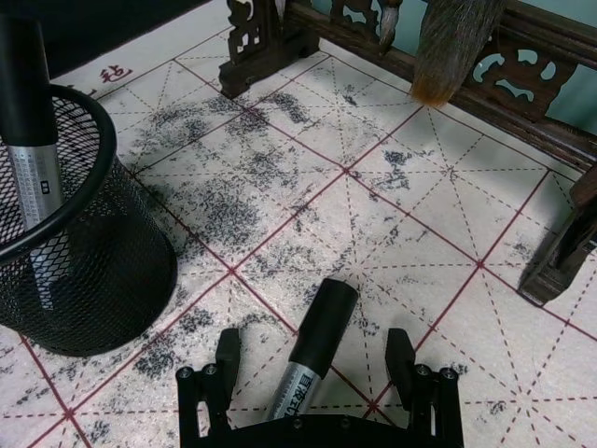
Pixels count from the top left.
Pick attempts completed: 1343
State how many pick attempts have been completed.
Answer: 1343 pick attempts have been completed.
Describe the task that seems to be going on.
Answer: The gripper seems to be reaching to pick up a marker lying on the mat, perhaps to put it in the black mesh cup.
What's the range from the camera to the marker at (x=317, y=327)? A rough figure will do. Write numbers in words.
Answer: Seventeen centimetres
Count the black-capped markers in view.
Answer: Two markers
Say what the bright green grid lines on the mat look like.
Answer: The grid lines on the mat are red, not green; some are solid and others are dashed.
